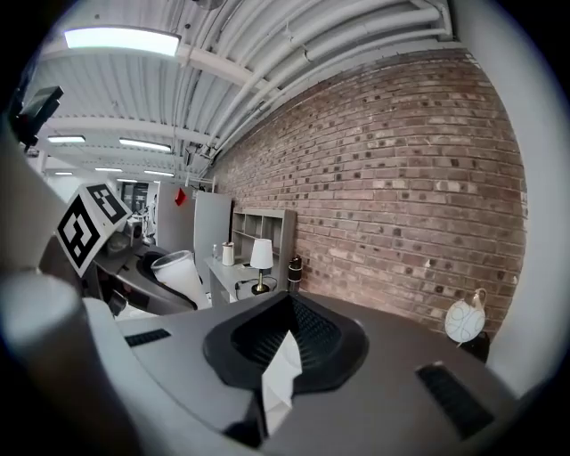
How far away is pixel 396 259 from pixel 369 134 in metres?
0.700

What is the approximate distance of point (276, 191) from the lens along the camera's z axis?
1207 millimetres

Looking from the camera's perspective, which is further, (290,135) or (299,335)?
(290,135)

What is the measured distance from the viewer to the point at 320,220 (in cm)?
87.6

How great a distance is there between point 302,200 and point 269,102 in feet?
3.846

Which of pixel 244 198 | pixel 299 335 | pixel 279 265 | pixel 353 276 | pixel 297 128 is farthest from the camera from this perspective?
pixel 244 198

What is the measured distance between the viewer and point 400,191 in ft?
1.766

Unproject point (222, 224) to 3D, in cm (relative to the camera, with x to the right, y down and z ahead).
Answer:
(-94.4, -3.5, 179.1)

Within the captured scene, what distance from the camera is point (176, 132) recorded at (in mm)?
1851

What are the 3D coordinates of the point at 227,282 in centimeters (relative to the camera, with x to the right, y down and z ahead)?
(-47.3, 42.6, 94.4)

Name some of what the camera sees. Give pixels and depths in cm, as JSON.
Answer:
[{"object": "cup", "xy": [177, 272], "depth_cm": 12.2}]

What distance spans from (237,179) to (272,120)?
3.169 feet

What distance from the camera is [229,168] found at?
218.6 centimetres

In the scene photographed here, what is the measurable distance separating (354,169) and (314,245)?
538 millimetres

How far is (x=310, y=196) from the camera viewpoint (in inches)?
36.83

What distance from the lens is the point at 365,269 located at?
2.153 ft

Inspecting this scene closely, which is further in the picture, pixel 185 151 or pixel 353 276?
pixel 185 151

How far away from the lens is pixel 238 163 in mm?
1911
